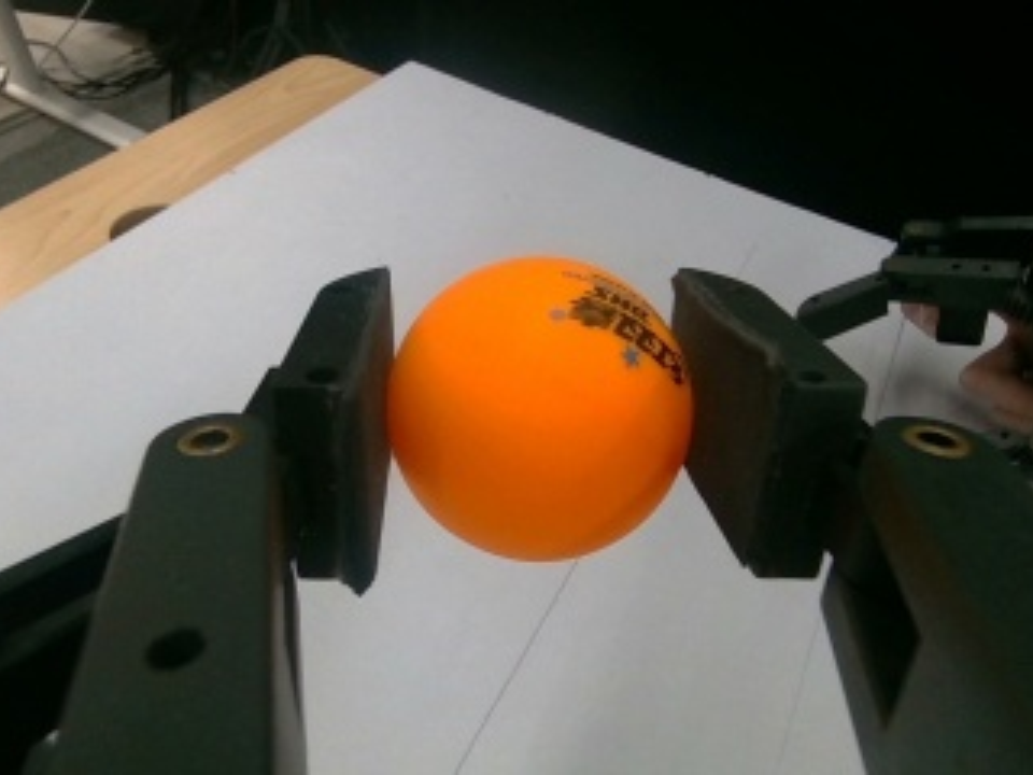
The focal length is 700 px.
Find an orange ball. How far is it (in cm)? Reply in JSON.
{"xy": [537, 385], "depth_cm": 9.2}
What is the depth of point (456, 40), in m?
1.43
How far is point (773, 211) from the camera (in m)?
0.46
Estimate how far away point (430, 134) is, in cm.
48.9
